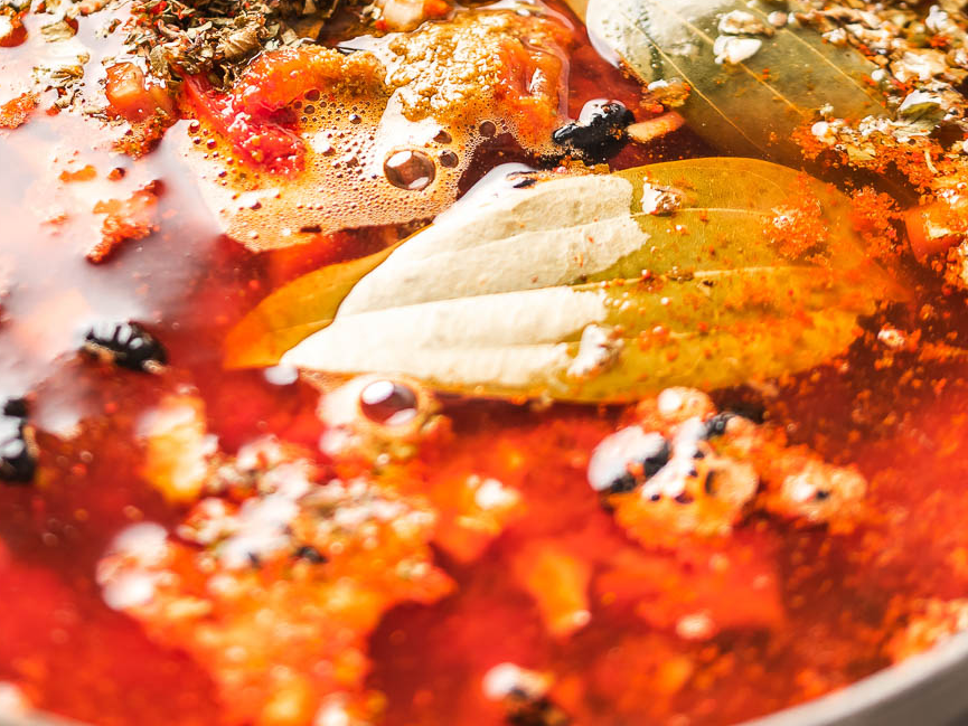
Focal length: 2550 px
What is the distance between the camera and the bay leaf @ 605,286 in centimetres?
approx. 30.4 centimetres
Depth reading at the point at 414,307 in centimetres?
approx. 30.0 centimetres
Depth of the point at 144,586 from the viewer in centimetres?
approx. 28.0 centimetres
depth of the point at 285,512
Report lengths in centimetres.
approx. 28.5 centimetres
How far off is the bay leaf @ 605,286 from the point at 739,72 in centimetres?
approx. 4.1 centimetres
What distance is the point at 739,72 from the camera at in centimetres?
approx. 32.7 centimetres
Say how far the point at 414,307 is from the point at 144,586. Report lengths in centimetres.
approx. 4.7 centimetres
